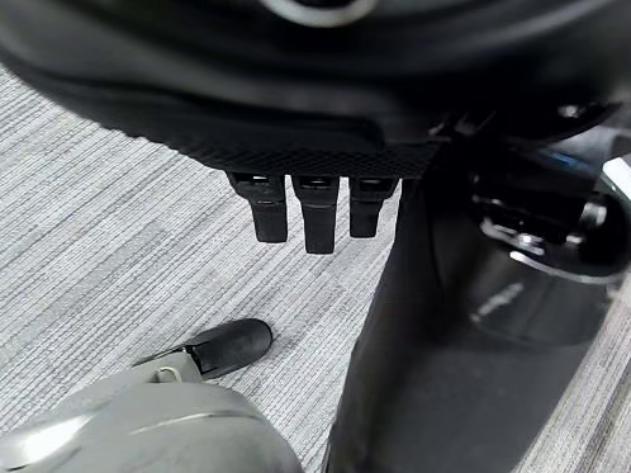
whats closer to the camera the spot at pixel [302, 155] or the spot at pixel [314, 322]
the spot at pixel [302, 155]
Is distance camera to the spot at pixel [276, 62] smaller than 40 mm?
no
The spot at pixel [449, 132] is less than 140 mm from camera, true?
yes
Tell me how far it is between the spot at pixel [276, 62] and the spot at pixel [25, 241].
about 644 mm
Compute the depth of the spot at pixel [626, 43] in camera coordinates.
about 43 mm
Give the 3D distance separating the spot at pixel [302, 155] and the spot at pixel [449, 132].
about 30 mm
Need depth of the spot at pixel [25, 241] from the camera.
about 572 mm
